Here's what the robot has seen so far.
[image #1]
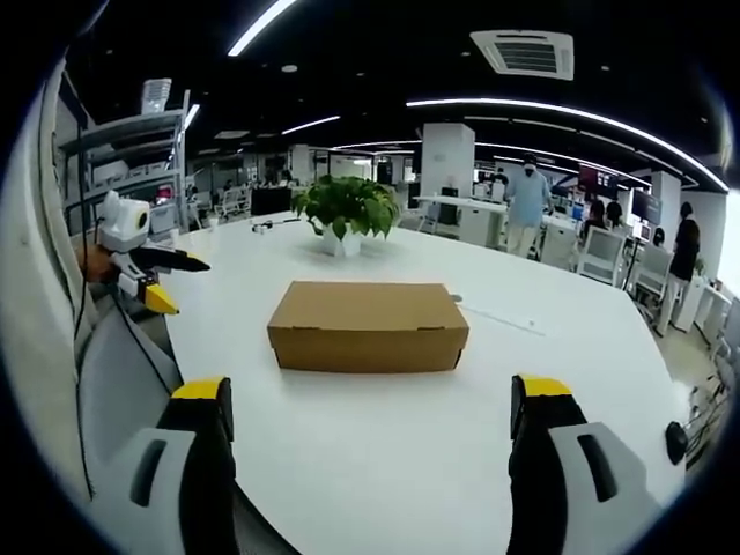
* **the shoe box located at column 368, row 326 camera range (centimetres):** 33.3
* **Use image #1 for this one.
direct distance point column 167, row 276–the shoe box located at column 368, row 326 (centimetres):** 82.4
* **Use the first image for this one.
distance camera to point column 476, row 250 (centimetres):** 100.6
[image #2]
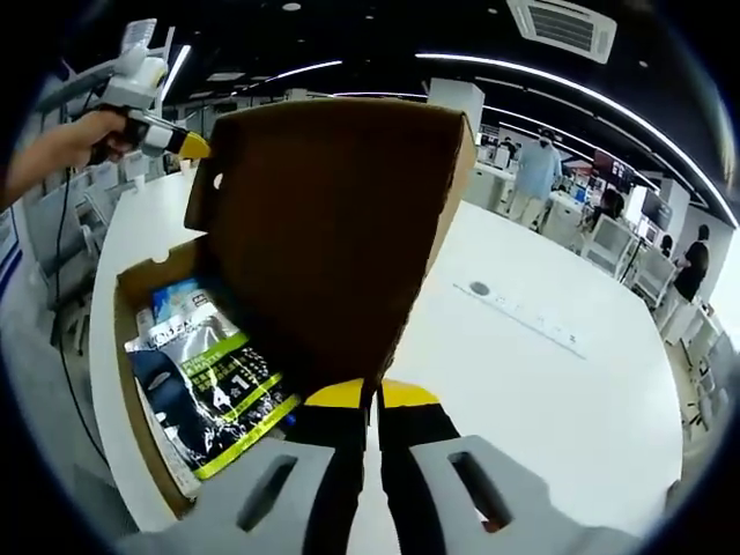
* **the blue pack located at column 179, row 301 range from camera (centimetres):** 23.8
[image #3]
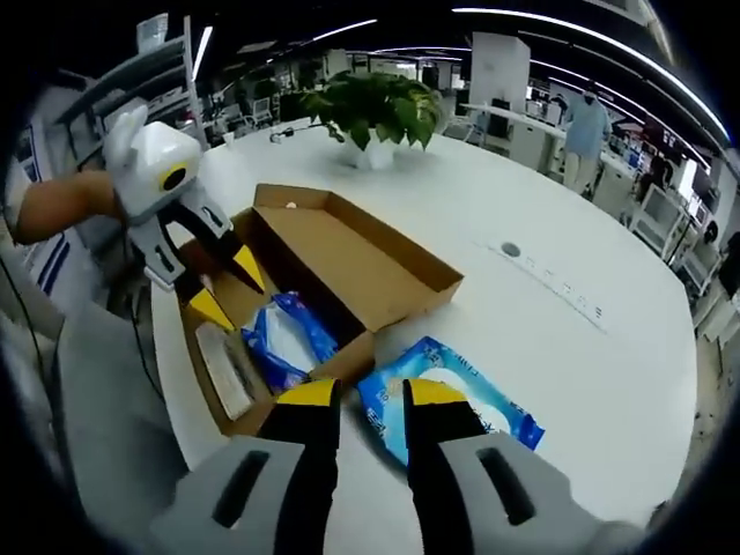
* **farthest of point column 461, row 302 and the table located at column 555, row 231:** table located at column 555, row 231
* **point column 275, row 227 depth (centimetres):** 31.0
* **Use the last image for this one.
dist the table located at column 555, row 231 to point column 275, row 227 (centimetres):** 57.3
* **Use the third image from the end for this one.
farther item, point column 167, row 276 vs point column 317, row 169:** point column 317, row 169
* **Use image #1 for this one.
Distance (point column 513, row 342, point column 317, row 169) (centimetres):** 635.9
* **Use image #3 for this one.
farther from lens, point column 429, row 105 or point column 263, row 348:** point column 429, row 105
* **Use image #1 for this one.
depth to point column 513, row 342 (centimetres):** 42.4
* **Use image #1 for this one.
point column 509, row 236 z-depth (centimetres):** 251.7
